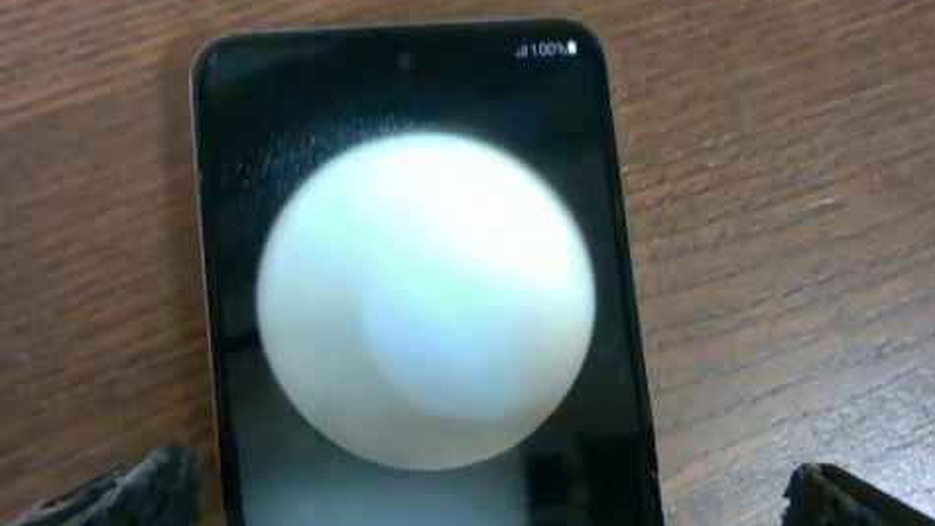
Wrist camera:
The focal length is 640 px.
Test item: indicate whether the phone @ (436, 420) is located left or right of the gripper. left
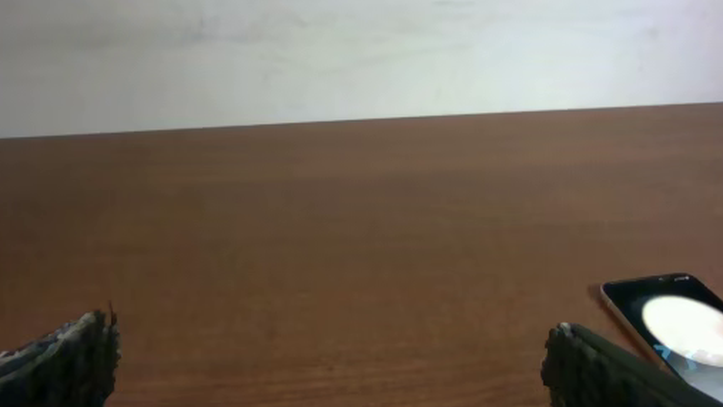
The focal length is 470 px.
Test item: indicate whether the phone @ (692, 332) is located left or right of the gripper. right
